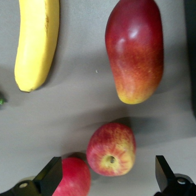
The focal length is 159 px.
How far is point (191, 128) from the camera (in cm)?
25.6
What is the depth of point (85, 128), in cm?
26.1
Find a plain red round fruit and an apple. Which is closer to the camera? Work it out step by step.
Plain red round fruit: at (71, 179), depth ≈ 23.8 cm
Apple: at (111, 150), depth ≈ 20.1 cm
Compare the depths: 20.1 < 23.8
Closer to the camera: apple
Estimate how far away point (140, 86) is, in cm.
17.4
